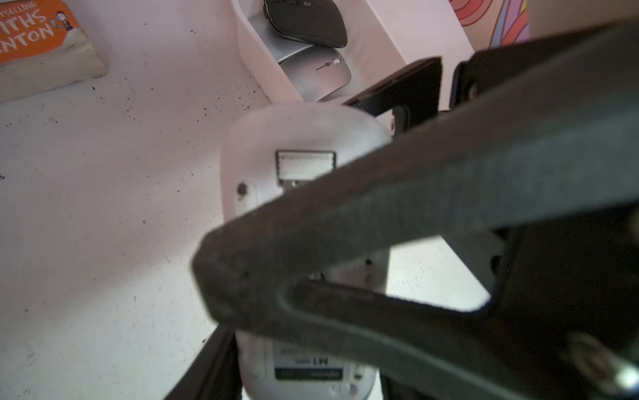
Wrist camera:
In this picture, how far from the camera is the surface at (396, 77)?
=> 9.9 cm or so.
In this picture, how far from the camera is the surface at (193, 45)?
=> 24.2 cm or so.
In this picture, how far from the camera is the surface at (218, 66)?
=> 24.9 cm or so.
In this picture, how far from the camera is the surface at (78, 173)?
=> 18.4 cm or so.
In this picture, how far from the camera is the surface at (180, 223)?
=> 20.6 cm or so.
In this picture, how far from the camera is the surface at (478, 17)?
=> 50.3 cm or so.
